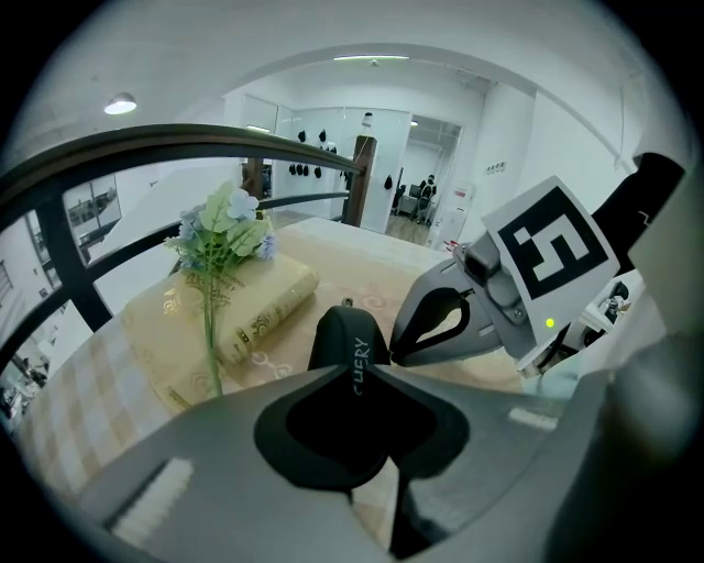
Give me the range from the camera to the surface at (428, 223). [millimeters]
4589 millimeters
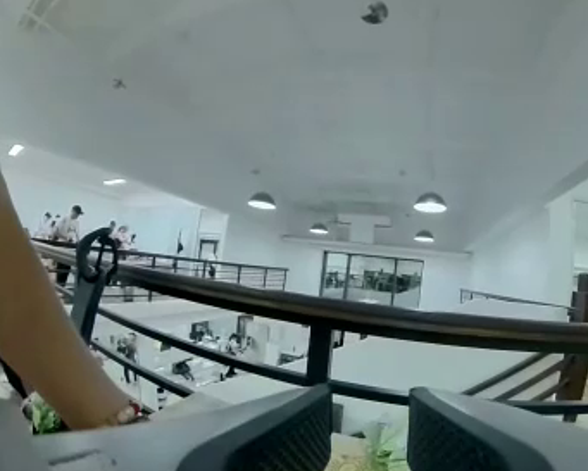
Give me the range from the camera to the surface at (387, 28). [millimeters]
2101 millimeters
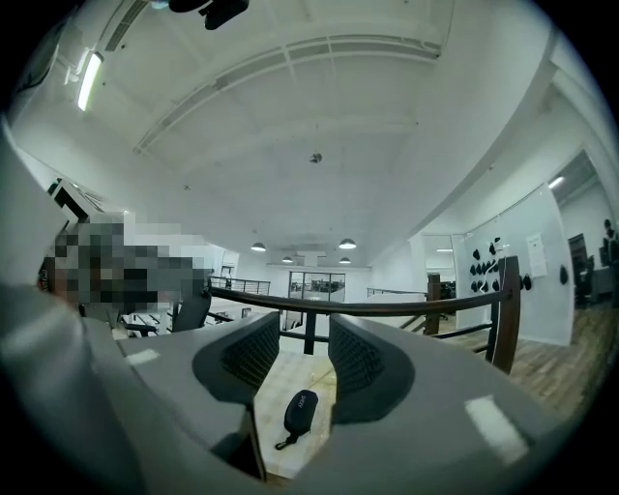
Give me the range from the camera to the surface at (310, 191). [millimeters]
3511 millimeters
